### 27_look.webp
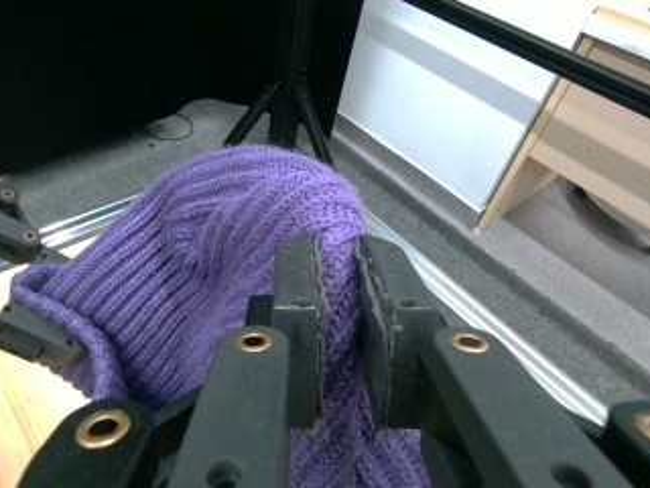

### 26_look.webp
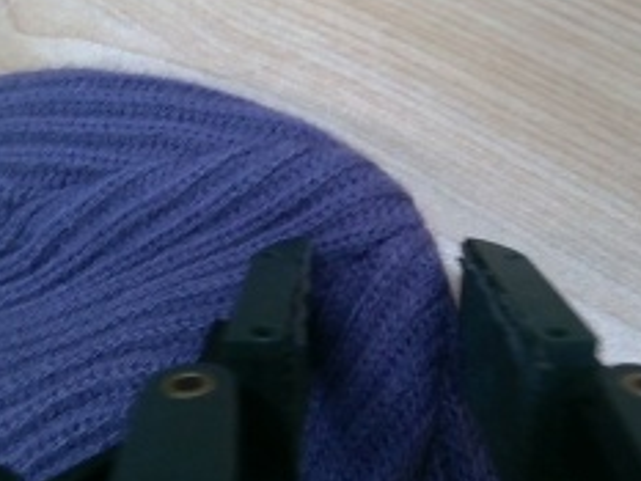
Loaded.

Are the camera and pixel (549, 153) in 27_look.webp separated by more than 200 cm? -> no
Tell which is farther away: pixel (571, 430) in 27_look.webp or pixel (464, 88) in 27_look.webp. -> pixel (464, 88) in 27_look.webp
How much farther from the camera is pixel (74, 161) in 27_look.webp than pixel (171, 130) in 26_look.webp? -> 143 cm
